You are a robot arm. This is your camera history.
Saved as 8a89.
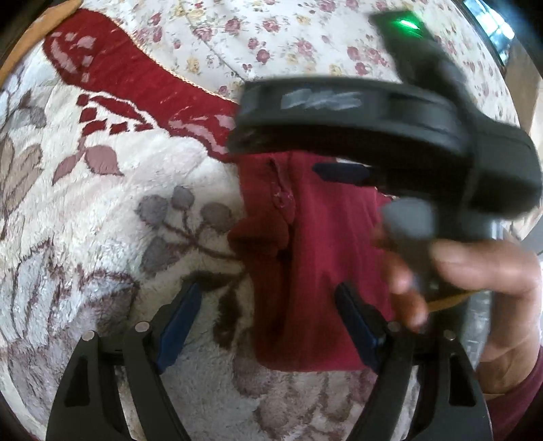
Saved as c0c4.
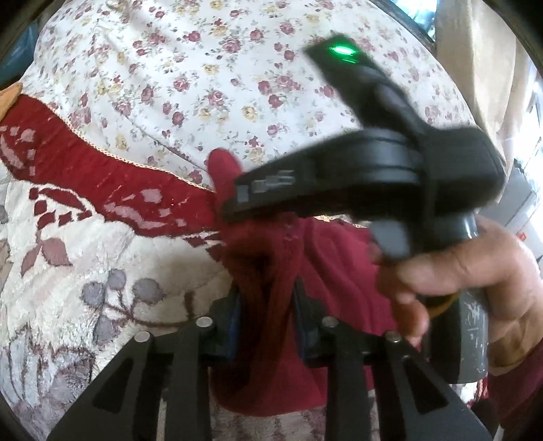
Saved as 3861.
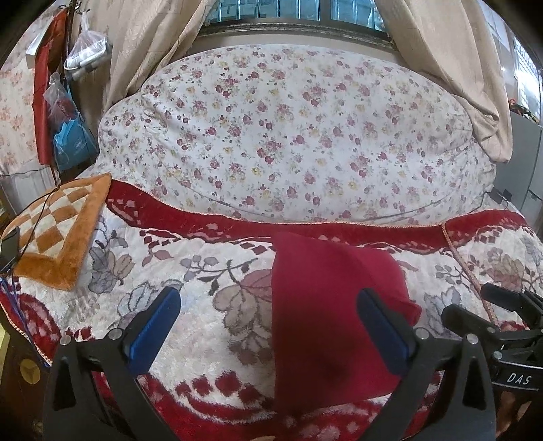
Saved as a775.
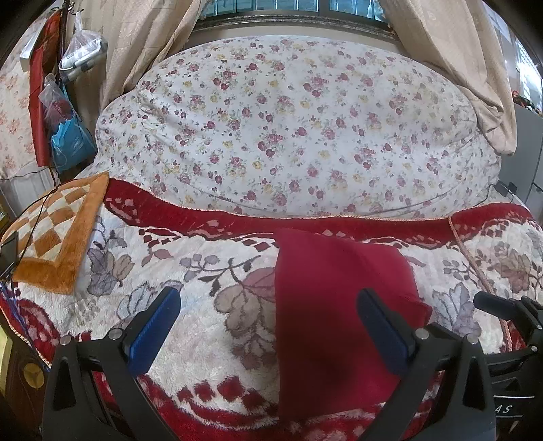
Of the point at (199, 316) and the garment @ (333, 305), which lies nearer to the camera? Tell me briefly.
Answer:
The garment @ (333, 305), I think.
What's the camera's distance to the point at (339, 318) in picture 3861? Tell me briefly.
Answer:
About 22.0 centimetres.
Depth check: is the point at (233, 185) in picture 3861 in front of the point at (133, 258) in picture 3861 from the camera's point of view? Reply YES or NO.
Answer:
NO
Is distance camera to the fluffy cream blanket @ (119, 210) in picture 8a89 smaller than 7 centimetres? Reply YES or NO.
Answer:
NO
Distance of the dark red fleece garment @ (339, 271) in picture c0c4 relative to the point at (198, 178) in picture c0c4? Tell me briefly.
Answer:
Somewhere around 24.0 centimetres.
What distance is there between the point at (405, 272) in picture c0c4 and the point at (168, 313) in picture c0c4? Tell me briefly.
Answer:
That's roughly 16.1 centimetres.
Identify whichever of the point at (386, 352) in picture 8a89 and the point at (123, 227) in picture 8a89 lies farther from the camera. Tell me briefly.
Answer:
It would be the point at (123, 227) in picture 8a89.
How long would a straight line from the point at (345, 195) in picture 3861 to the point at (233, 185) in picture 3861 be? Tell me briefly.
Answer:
They're about 29.8 centimetres apart.
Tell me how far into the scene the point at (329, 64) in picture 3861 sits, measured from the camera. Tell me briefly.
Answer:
Somewhere near 46.4 centimetres.
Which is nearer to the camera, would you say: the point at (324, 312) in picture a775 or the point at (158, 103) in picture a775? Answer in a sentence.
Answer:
The point at (324, 312) in picture a775 is closer to the camera.
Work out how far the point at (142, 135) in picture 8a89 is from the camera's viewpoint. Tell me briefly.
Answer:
Around 16.1 centimetres.
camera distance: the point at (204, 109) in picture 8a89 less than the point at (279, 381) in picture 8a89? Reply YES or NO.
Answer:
NO
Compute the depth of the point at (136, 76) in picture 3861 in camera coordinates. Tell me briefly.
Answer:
Depth: 55.1 centimetres.
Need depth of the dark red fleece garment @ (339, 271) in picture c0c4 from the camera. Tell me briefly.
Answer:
Depth: 22.3 centimetres.
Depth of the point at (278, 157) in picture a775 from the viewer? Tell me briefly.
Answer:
Looks like 50.8 centimetres.
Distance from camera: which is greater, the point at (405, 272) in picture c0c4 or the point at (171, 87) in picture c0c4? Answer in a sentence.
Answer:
The more distant is the point at (171, 87) in picture c0c4.
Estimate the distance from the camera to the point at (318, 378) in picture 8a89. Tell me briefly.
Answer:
Approximately 11.6 centimetres.
